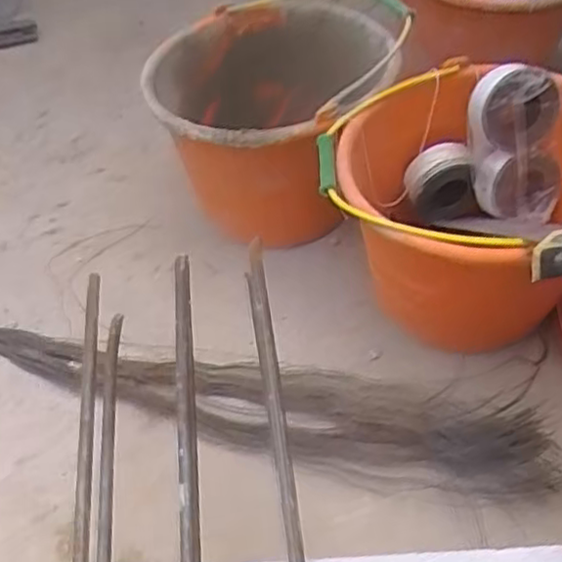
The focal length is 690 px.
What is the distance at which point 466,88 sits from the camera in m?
0.830

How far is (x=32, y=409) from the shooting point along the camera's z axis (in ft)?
2.717

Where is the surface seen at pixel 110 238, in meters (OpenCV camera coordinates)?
(-0.255, -0.062, 1.038)

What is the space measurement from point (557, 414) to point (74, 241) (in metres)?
0.719

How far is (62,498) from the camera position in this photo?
2.408 feet

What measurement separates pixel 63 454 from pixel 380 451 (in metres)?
0.359

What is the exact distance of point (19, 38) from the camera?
4.864ft

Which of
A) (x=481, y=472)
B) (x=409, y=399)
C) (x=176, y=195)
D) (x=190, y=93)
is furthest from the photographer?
(x=176, y=195)

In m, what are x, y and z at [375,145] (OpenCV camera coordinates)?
(0.108, -0.155, 0.819)

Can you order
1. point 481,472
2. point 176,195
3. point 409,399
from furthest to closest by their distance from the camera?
point 176,195, point 409,399, point 481,472

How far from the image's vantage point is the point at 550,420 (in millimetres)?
750

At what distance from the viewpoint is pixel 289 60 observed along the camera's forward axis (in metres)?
1.019

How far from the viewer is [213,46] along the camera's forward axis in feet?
3.202

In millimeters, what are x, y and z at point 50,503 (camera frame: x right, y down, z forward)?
(-252, 243, 730)

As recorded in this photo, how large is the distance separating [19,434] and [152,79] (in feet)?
1.510

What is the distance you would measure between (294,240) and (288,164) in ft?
0.535

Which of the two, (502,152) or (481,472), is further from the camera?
(502,152)

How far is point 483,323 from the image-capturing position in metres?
0.805

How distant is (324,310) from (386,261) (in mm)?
176

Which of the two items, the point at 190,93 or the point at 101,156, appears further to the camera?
the point at 101,156

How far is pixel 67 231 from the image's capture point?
1074 millimetres

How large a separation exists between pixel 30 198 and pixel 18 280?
234 mm

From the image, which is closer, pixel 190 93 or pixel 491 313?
pixel 491 313
